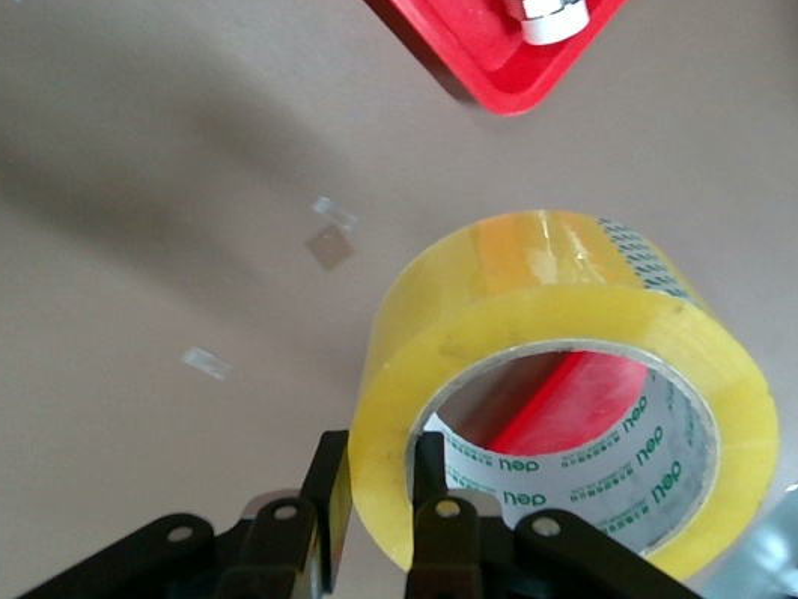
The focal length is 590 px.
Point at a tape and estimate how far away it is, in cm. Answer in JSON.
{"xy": [515, 286], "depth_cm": 12.6}
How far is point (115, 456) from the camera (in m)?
0.389
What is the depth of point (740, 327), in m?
0.697
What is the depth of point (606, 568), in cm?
9.7
